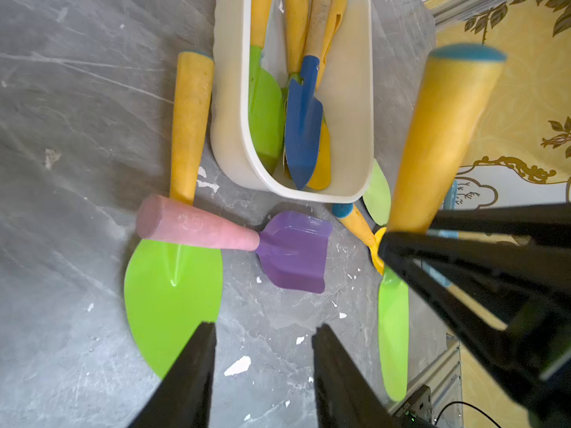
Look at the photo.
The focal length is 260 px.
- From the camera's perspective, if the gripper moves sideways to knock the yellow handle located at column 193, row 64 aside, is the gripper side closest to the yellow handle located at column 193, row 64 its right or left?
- Left
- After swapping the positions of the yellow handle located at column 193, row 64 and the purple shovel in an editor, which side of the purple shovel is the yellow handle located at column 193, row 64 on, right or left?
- Right
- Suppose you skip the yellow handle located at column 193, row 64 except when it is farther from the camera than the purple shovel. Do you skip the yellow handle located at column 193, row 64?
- Yes
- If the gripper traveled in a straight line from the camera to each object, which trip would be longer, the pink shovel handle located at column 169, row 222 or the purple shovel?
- The purple shovel
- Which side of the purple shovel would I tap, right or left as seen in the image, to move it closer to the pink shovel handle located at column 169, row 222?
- Right
